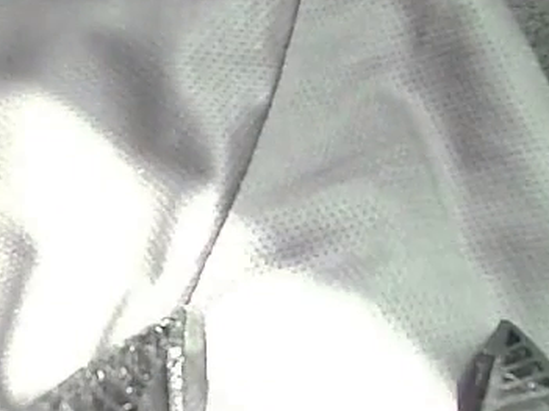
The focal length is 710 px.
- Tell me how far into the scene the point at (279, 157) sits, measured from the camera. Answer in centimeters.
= 15.6
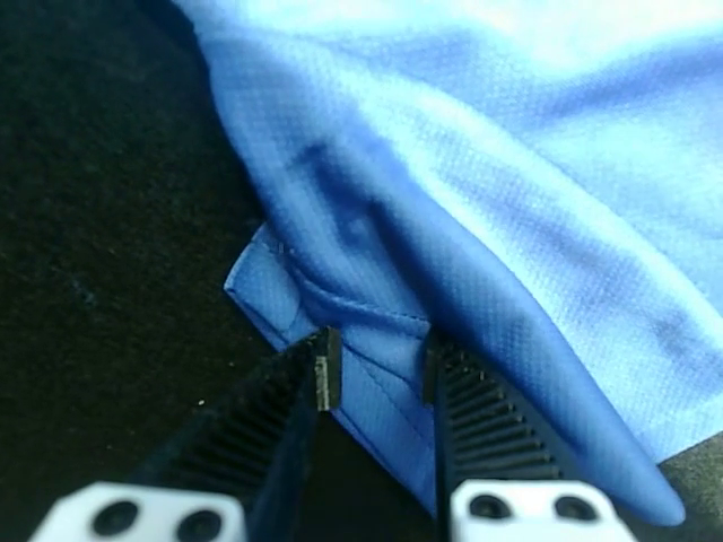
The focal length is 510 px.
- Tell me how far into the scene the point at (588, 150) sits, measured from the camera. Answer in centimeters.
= 11.6
